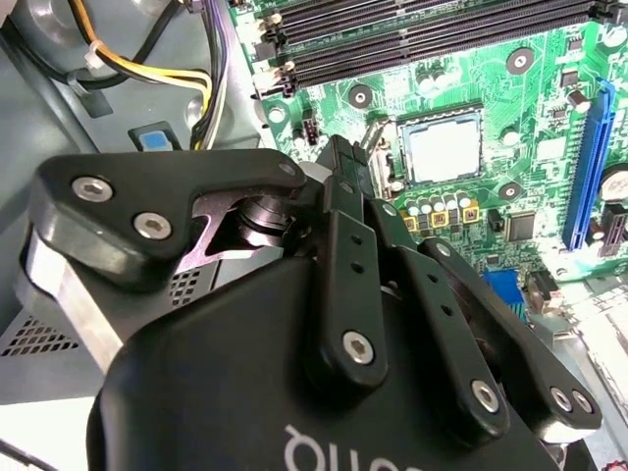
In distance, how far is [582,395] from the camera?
95 millimetres

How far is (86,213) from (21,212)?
144mm

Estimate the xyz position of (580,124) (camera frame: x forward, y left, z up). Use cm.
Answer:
(19.9, -13.9, 5.7)

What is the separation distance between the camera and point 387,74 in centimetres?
18.7

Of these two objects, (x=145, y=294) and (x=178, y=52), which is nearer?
(x=145, y=294)

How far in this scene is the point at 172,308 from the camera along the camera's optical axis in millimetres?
76

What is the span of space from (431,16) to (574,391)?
154mm

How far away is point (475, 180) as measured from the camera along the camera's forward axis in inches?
8.81

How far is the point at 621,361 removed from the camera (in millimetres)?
228

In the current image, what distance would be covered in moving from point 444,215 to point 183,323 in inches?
7.75

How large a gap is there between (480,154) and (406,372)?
0.16 m

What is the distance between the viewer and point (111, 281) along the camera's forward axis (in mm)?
72

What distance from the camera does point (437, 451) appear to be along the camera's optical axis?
6.6 centimetres

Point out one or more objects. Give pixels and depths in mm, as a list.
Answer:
- green motherboard (530,137): 205 mm

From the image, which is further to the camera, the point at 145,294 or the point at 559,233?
the point at 559,233

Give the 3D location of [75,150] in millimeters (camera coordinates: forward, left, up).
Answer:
(216, 133, 47)

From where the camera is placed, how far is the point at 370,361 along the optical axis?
2.68 inches

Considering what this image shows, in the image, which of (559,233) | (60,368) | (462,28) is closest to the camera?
(60,368)
